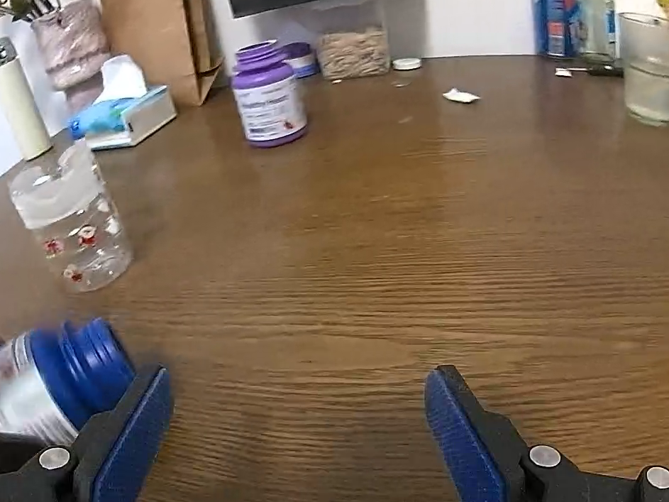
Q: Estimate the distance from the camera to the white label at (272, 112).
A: around 39.8 centimeters
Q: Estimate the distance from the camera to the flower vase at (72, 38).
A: around 60.5 centimeters
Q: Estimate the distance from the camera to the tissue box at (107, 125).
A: around 53.0 centimeters
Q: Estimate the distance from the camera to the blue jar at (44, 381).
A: around 14.0 centimeters
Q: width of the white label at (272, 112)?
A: around 6.0 centimeters
